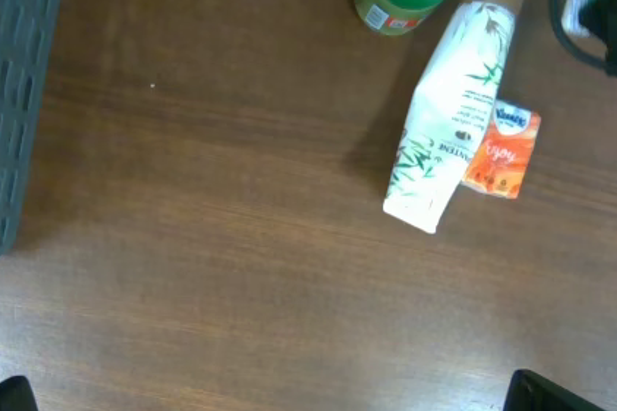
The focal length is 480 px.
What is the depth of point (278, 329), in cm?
42.5
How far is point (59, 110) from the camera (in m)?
0.408
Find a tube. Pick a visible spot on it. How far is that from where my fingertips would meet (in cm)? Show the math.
Where the fingertips would meet: pixel (271, 400), depth ≈ 9.5 cm
Tube: pixel (456, 89), depth ≈ 38.7 cm
Ahead = object depth − fingertip depth = 38.7 − 9.5 = 29.2 cm
Right of the fingertips ≈ 14.9 cm
Down from the fingertips ≈ -15.0 cm
Total distance = √(ahead² + right² + down²) = √(29.2² + 14.9² + (-15.0)²) = 36.1 cm
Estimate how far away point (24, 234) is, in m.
0.412
